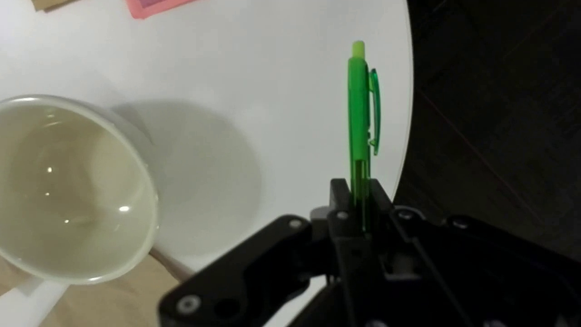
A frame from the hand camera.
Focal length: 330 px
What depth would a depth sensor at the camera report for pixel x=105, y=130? 258 mm
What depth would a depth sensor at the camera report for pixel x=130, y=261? 237 mm
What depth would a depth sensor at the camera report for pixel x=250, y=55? 243 mm
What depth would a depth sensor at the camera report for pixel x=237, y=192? 281 mm
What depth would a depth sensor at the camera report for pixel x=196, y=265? 308 mm
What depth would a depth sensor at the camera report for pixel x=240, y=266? 97 mm
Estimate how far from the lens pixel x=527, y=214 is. 1080 mm
